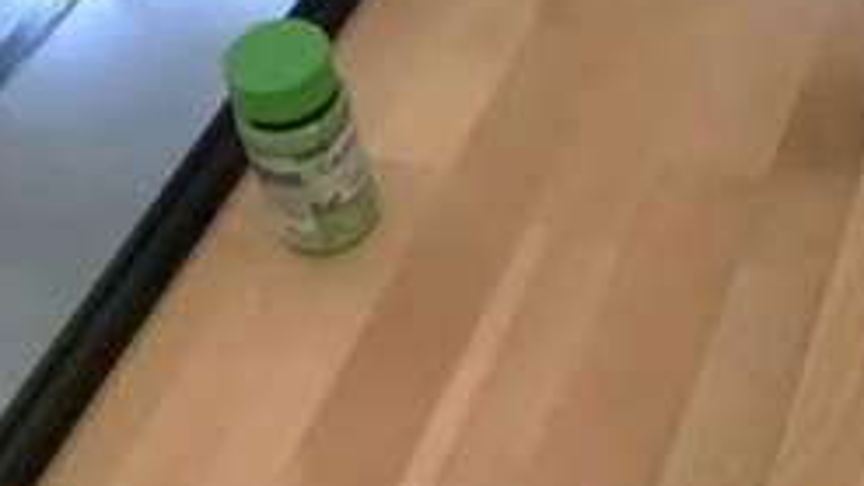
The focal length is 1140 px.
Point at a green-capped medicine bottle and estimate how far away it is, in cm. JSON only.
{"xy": [285, 85], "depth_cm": 44.5}
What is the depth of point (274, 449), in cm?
46.1
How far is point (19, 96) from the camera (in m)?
2.000
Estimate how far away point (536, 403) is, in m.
0.452
